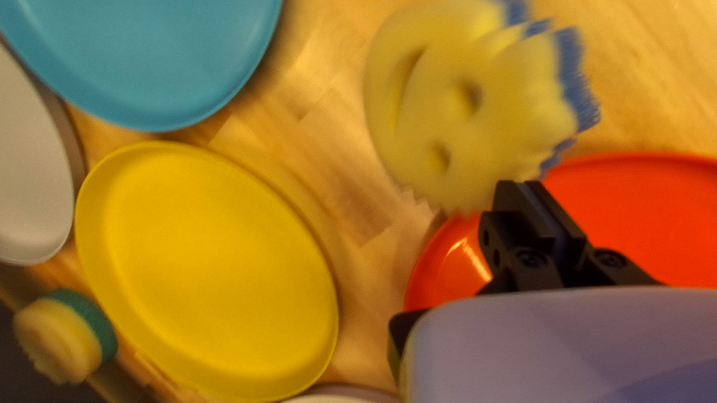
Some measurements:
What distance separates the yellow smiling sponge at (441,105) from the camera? about 19.8 centimetres
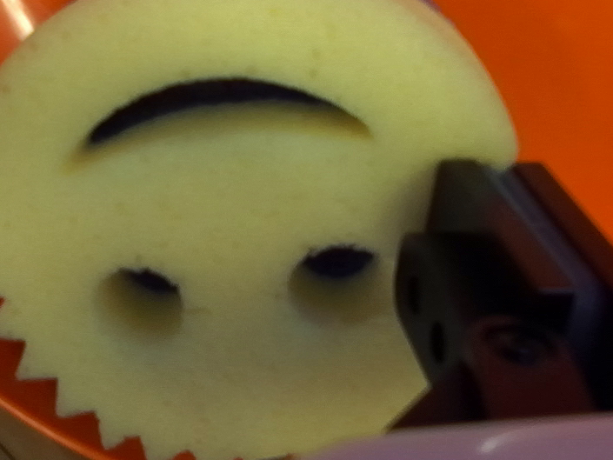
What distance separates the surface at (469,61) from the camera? about 15.1 centimetres
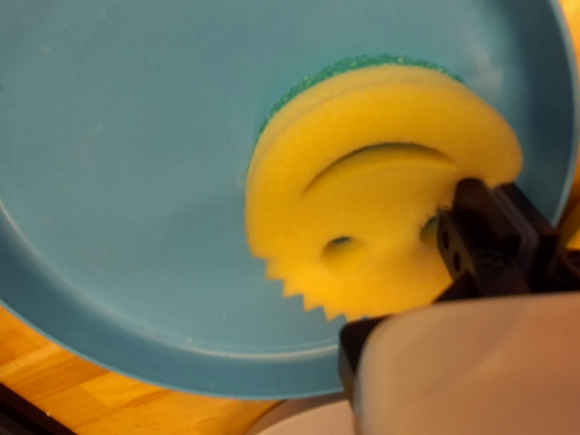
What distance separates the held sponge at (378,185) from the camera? about 14.8 centimetres
